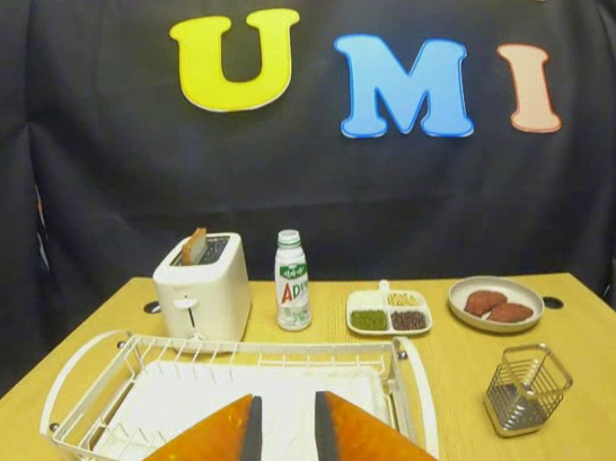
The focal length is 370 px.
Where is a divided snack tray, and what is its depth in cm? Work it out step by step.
Pixel: (388, 312)
Endpoints: (345, 309), (429, 309)
Apparent size = 429 − 345 = 84 px
Physical size ≈ 15.7 cm
Distance from the camera = focal length × physical size / apparent size = 370 × 15.7 / 84 = 69.2 cm
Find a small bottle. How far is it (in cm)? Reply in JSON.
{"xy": [292, 282], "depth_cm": 59.6}
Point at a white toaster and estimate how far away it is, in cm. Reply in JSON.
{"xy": [203, 289], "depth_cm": 52.0}
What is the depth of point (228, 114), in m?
0.811
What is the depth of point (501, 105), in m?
0.803
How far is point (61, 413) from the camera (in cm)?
40.4
